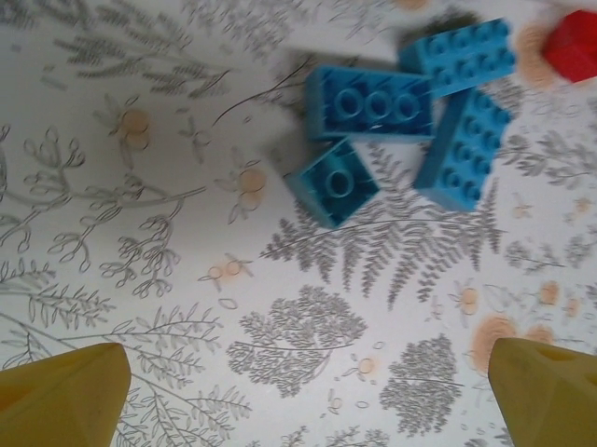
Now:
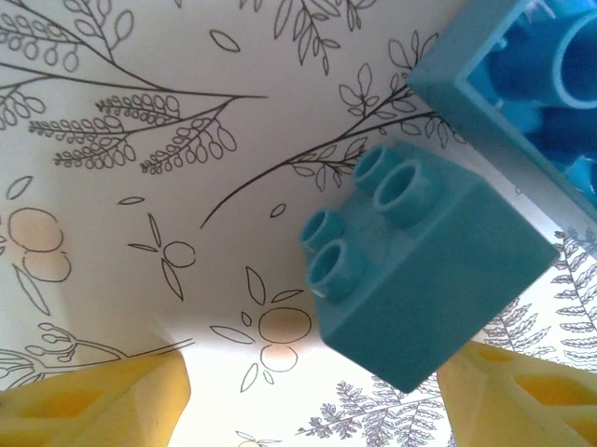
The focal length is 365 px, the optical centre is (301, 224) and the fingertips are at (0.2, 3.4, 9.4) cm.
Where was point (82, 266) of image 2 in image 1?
[155, 141]
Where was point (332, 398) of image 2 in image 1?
[278, 230]
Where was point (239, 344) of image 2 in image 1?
[228, 191]
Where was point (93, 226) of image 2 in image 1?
[163, 121]
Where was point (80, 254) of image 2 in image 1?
[156, 135]
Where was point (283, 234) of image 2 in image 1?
[250, 131]
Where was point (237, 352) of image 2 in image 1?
[227, 196]
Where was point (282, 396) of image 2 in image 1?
[251, 227]
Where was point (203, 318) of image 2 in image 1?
[211, 174]
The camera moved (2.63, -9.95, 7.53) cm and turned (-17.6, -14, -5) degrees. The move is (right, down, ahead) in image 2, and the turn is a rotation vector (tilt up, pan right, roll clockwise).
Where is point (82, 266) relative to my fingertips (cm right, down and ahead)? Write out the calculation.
In image 1: (155, 141)
Lens distortion: small
Without the rotation = (155, 141) rotated by (17.6, 14, 5) degrees = (253, 10)
Shift in y = 10 − 266 = -256 px
Pixels from centre = 10 − 224 = -214 px
Depth = (focal length × move down − pixels from centre × move ahead) ÷ shift = (365 × (-9.95) − (-214) × 7.53) ÷ (-256) = (-3631.75 − (-1611.42)) ÷ (-256) = -2020.33 ÷ (-256) = 7.9 cm
Right of the camera = (x − centre x) × depth ÷ focal length = (82 − 301) × 7.9 ÷ 365 = -4.7 cm
Down from the camera = (y − centre y) × depth ÷ focal length = (266 − 224) × 7.9 ÷ 365 = 0.9 cm
Offset = (right, down, depth) − fingertips = (-4.7, 0.9, 7.9) − (0.2, 3.4, 9.4) = (-4.9, -2.5, -1.5) cm
Would closing now pinch that exact spot? no
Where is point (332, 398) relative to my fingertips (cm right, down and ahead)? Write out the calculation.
In image 1: (278, 230)
Lens distortion: small
Without the rotation = (278, 230) rotated by (17.6, 14, 5) degrees = (374, 115)
Shift in y = 115 − 398 = -283 px
Pixels from centre = 115 − 224 = -109 px
Depth = (focal length × move down − pixels from centre × move ahead) ÷ shift = (365 × (-9.95) − (-109) × 7.53) ÷ (-283) = (-3631.75 − (-820.77)) ÷ (-283) = -2810.98 ÷ (-283) = 9.9 cm
Right of the camera = (x − centre x) × depth ÷ focal length = (332 − 301) × 9.9 ÷ 365 = 0.8 cm
Down from the camera = (y − centre y) × depth ÷ focal length = (398 − 224) × 9.9 ÷ 365 = 4.7 cm
Offset = (right, down, depth) − fingertips = (0.8, 4.7, 9.9) − (0.2, 3.4, 9.4) = (0.6, 1.3, 0.5) cm
Would closing now pinch that exact spot? maybe
